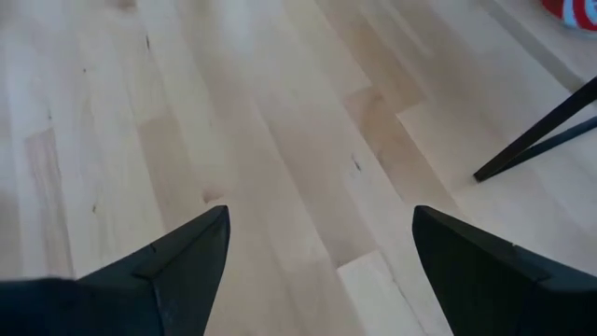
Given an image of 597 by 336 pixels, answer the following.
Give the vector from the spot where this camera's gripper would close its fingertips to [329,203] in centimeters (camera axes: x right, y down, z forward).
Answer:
(2.3, 1.9, 20.4)

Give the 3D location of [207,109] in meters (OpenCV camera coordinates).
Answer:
(-0.109, -0.069, 0.366)

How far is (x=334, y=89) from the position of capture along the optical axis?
0.37 metres

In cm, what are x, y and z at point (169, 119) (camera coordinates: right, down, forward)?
(-15.4, -5.6, 36.3)

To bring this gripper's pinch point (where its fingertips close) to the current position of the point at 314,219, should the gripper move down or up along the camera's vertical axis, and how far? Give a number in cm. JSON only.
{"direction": "down", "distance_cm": 3.5}

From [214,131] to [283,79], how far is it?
0.11 m

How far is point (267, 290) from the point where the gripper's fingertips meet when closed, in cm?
20.2

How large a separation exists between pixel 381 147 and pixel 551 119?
0.15 metres

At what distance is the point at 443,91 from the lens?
361 millimetres

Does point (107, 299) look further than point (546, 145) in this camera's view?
No

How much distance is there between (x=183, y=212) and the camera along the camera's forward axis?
316 mm

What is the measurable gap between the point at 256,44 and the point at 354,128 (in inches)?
7.08

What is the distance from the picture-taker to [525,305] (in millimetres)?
64

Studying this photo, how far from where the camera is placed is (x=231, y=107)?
365 mm

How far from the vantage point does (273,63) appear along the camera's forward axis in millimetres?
390

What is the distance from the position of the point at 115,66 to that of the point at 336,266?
0.38 metres

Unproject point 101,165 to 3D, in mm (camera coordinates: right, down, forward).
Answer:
(-223, -1, 343)

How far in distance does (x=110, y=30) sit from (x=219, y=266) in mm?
473

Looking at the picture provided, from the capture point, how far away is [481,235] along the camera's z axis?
81 mm

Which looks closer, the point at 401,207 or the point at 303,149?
the point at 401,207

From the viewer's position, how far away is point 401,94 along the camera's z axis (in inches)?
14.24

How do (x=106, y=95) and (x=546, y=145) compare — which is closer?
(x=546, y=145)

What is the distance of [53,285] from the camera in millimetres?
37

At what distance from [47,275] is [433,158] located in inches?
16.23

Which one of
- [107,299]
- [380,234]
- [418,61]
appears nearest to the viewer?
[107,299]

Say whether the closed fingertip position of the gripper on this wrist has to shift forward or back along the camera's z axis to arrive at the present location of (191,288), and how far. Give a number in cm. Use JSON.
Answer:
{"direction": "back", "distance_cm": 3.7}

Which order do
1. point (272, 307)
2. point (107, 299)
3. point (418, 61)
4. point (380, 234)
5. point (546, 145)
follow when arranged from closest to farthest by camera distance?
point (107, 299)
point (272, 307)
point (380, 234)
point (546, 145)
point (418, 61)
